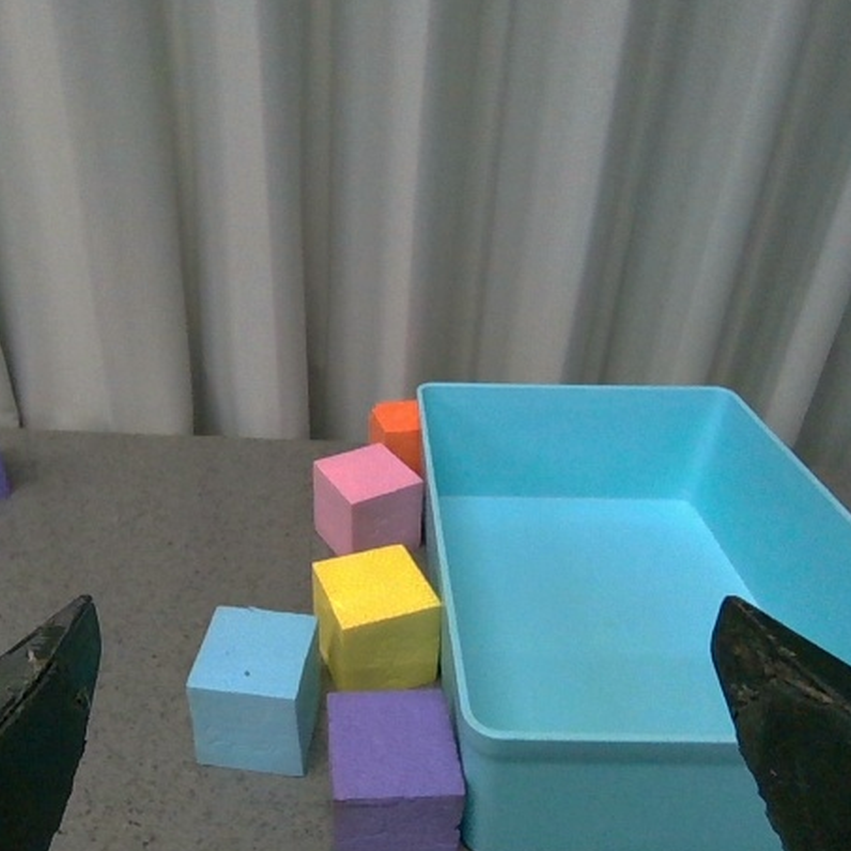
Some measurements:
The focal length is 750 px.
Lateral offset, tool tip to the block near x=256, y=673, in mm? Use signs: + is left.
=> +46
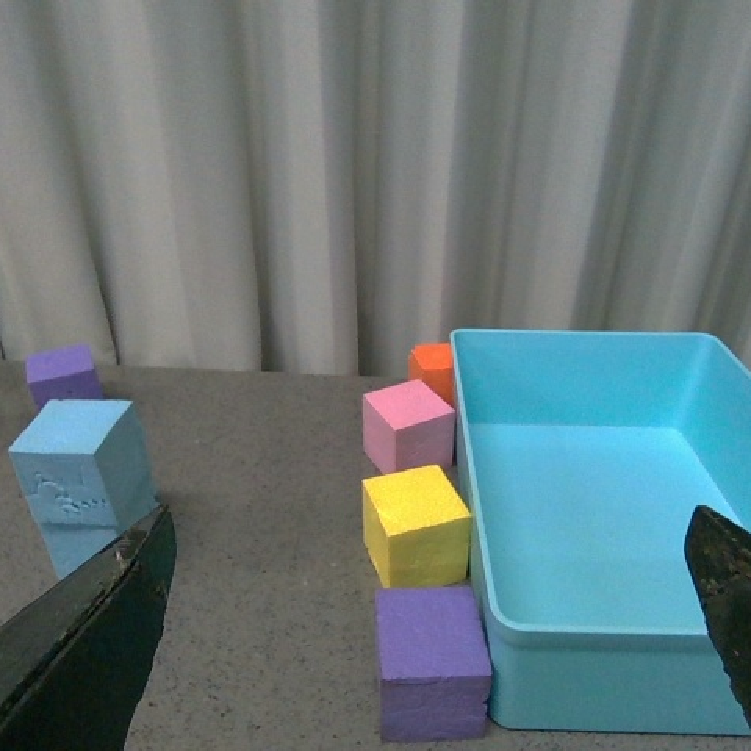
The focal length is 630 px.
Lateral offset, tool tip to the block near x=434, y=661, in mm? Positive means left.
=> -27
